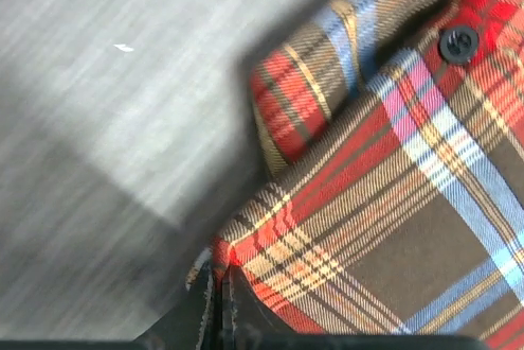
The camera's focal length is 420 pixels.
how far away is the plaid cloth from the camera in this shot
about 15.1 cm
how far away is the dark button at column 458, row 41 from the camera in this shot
about 13.5 cm
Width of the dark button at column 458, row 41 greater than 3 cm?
no
